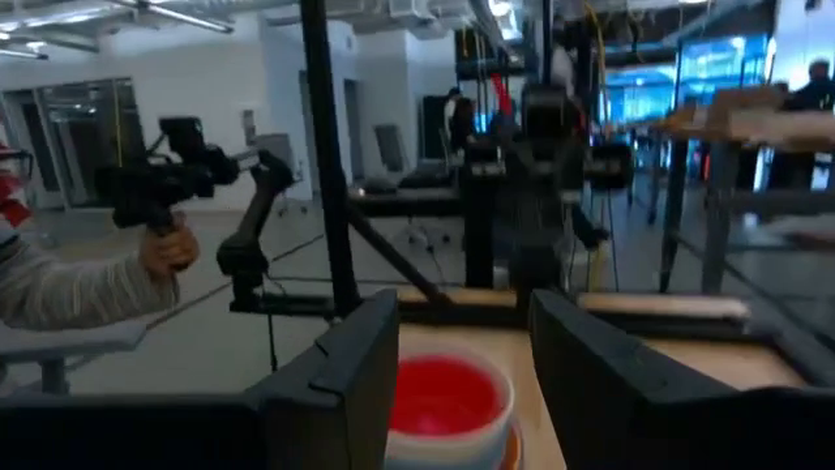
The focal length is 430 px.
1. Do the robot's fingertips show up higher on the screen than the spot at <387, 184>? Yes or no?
No
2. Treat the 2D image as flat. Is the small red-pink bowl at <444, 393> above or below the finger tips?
Below
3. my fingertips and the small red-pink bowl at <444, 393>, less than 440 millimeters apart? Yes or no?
Yes
